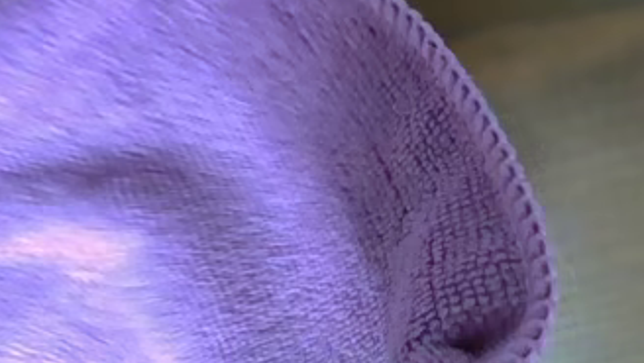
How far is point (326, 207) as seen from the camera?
5.41 inches

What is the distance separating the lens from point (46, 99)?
0.479 ft

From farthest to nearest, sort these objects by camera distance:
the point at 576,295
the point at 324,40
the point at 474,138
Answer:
the point at 576,295 > the point at 324,40 > the point at 474,138

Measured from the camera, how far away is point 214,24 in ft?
0.446

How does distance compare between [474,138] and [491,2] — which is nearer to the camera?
[474,138]

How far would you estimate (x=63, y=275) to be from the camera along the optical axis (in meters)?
0.154

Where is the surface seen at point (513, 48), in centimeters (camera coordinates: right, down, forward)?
(4.3, -3.0, 13.8)

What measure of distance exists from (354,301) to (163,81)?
0.062 metres

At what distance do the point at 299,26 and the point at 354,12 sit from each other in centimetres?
1.3

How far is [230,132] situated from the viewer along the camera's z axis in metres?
0.141

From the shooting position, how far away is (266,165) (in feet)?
0.461

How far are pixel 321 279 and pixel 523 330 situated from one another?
61 mm

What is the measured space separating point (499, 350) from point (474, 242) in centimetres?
2.0

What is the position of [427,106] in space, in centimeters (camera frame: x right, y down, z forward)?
(2.0, -1.4, 11.6)

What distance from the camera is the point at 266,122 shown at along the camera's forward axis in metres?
0.138

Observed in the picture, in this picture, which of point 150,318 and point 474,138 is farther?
point 150,318

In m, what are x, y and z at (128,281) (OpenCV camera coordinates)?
(-0.043, 0.022, 0.151)

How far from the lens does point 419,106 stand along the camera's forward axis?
0.117 m

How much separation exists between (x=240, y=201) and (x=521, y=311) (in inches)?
2.83

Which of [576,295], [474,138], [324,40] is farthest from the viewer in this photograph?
[576,295]

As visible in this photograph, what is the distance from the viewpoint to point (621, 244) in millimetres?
144

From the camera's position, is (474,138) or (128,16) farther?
(128,16)

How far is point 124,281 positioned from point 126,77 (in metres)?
0.046
